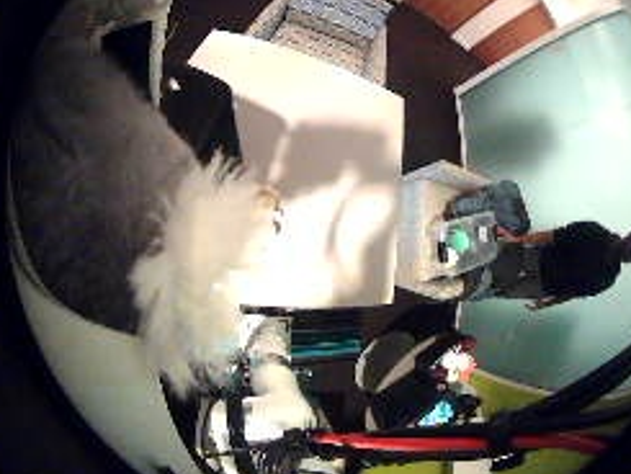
Pixel (516, 161) lies at roughly 115.0 cm from the camera.
A straight line from pixel (433, 32) to pixel (436, 142) would be 286.4 cm long.
The range from the camera to pixel (433, 32) is 180.9 cm.
The range from the camera to pixel (436, 142) is 166.4 cm.
